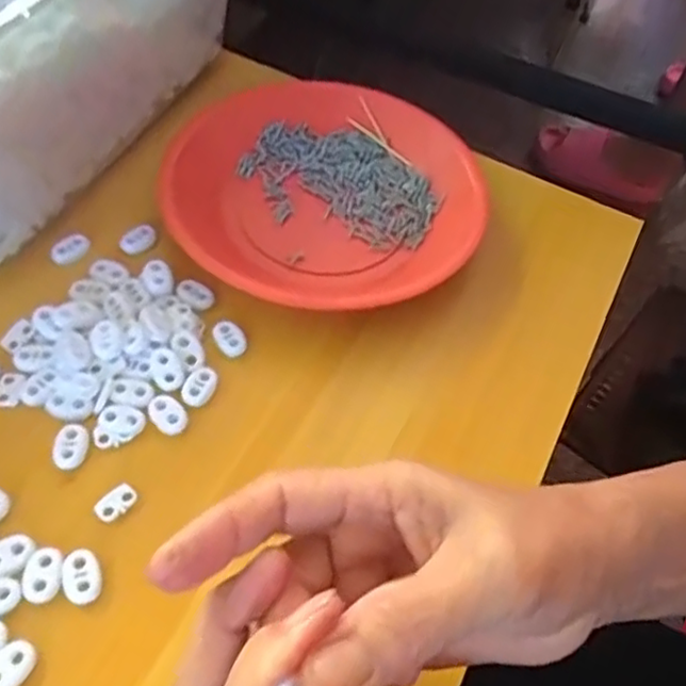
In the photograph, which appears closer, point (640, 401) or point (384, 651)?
point (384, 651)

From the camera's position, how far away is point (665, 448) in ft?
1.94

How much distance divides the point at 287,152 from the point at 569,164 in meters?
0.97

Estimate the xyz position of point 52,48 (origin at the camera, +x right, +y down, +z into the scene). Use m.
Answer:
(-0.140, -0.142, 0.333)

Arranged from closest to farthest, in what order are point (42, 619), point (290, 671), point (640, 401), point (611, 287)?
point (290, 671)
point (42, 619)
point (611, 287)
point (640, 401)

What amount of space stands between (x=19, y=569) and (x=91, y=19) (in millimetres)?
269

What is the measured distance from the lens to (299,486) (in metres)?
0.23

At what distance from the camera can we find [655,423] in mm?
590

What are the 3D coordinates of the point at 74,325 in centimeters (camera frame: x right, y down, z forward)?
(-14.0, -0.9, 36.2)

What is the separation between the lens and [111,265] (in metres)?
0.39

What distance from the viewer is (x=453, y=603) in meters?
0.20

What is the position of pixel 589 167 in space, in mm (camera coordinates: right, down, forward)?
(449, -319, 1262)

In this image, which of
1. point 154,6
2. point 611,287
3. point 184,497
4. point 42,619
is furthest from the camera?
point 611,287

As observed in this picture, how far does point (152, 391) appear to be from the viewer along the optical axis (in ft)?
1.15

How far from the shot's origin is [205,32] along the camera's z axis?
0.49m

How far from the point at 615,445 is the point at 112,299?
442 mm

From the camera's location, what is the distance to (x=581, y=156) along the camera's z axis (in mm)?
1257

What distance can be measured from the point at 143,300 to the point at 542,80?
47.2 cm

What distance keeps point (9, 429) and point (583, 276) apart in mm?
362

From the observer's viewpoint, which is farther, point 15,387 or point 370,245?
point 370,245

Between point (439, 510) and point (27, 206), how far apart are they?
0.936 feet

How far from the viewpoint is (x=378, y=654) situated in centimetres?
19.5

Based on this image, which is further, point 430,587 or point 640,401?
point 640,401
